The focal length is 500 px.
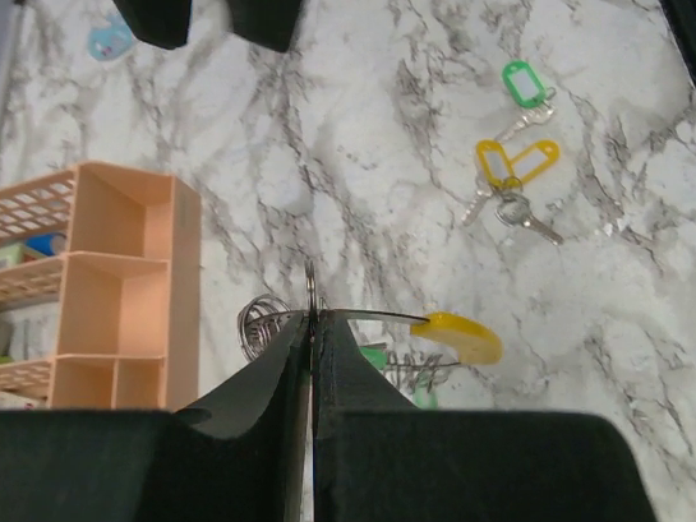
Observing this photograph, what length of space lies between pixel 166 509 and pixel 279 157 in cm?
44.7

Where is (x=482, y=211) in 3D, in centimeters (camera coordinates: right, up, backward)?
(10.3, 3.8, -38.7)

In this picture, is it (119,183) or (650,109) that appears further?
(119,183)

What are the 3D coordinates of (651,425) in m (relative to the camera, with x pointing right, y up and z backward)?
(0.188, -0.102, -0.310)

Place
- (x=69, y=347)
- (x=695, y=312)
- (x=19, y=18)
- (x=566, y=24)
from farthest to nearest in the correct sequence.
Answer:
(x=19, y=18)
(x=566, y=24)
(x=69, y=347)
(x=695, y=312)

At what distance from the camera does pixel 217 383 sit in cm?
40.8

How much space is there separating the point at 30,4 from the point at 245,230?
53.3cm

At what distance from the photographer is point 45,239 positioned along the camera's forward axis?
484 millimetres

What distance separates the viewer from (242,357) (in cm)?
40.9

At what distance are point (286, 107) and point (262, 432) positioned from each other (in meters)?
0.451

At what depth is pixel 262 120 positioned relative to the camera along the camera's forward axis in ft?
1.585

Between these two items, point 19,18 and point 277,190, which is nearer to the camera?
point 277,190

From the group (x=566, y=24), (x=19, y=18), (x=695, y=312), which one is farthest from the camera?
(x=19, y=18)

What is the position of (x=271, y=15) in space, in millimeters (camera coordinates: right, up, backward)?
(-17, 53, -108)

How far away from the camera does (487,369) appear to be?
0.349 m

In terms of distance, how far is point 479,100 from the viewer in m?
0.418

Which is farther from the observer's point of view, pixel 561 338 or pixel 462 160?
pixel 462 160

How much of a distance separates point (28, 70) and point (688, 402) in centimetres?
77.5

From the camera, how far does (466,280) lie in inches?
14.70

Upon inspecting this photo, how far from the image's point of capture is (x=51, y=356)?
1.166ft

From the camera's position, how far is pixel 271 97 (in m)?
0.489

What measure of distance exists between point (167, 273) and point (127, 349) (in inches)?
2.93

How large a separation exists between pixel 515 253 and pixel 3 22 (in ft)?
2.490
